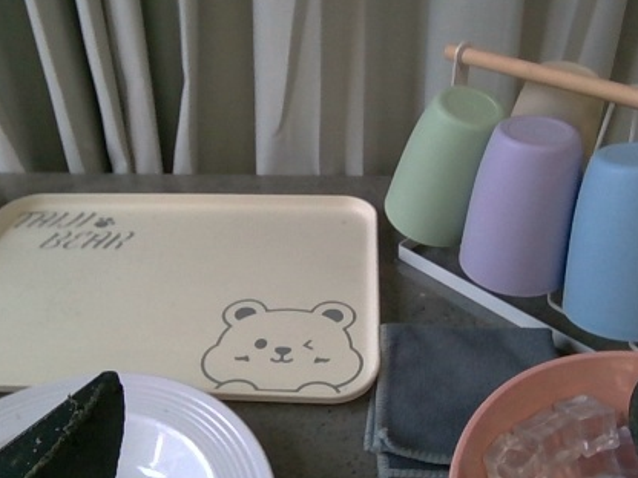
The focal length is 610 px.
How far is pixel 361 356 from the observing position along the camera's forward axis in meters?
0.439

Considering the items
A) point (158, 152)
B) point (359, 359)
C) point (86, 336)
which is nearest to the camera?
point (359, 359)

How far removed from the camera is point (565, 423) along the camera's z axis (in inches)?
11.31

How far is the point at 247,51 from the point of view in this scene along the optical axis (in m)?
0.640

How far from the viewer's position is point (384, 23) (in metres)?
0.607

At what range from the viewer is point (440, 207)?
0.447 m

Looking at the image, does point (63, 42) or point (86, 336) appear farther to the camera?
point (63, 42)

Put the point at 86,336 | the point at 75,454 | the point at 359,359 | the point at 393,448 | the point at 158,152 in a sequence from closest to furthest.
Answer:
1. the point at 75,454
2. the point at 393,448
3. the point at 359,359
4. the point at 86,336
5. the point at 158,152

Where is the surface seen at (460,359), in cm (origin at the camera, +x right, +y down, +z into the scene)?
(9.7, 8.2, 41.2)

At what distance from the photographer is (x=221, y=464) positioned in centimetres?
32.8

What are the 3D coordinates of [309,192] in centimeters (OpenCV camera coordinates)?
(-1.1, -5.0, 66.0)

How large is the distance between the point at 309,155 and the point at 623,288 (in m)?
0.400

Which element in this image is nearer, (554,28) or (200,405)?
(200,405)

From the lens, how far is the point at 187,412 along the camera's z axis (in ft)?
1.166

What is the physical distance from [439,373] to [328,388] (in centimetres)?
7.5

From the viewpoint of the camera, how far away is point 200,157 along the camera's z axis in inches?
27.74

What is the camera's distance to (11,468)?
7.4 centimetres

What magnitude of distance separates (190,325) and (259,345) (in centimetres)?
6.0

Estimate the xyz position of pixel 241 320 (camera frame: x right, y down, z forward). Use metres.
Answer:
(-0.060, 0.064, 0.477)

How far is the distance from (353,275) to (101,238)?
247 millimetres

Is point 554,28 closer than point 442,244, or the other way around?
point 442,244

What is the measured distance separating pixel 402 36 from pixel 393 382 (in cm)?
37.0

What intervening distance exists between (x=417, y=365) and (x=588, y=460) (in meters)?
0.138
